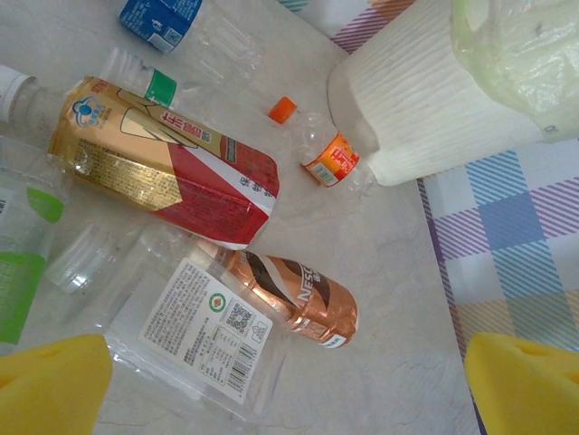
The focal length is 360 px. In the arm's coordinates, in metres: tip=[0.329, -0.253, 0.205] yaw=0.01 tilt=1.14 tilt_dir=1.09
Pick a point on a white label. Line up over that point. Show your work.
White label: pixel (204, 328)
Where the gripper would land: (61, 380)
Offset right in the image ≈ 0.060 m
Offset up in the image ≈ 0.030 m
Image right, in the arm's axes = (cos(yaw), sin(yaw)) = (cos(0.01), sin(0.01)) = (1.000, 0.010)
Image up, in the arm's axes = (-sin(yaw), cos(yaw)) = (-0.010, 1.000)
Move = offset right × image right + offset up × image up = 0.060 × (1.000, 0.010) + 0.030 × (-0.010, 1.000) = (0.060, 0.031) m
Goal = tip + move = (0.329, -0.253) + (0.060, 0.031) = (0.389, -0.222) m
Length of the move = √(0.060² + 0.031²) = 0.068 m
Lined up before the move (within 0.02 m)? 0.068 ≥ 0.02, so no
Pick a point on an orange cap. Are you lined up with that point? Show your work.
Orange cap: pixel (284, 109)
Where the gripper would land: (61, 380)
Offset right in the image ≈ 0.143 m
Offset up in the image ≈ 0.280 m
Image right, in the arm's axes = (cos(yaw), sin(yaw)) = (cos(0.01), sin(0.01)) = (1.000, 0.010)
Image up, in the arm's axes = (-sin(yaw), cos(yaw)) = (-0.010, 1.000)
Move = offset right × image right + offset up × image up = 0.143 × (1.000, 0.010) + 0.280 × (-0.010, 1.000) = (0.140, 0.281) m
Goal = tip + move = (0.329, -0.253) + (0.140, 0.281) = (0.469, 0.028) m
Length of the move = √(0.140² + 0.281²) = 0.314 m
Lined up (within 0.02 m)? 0.314 ≥ 0.02, so no
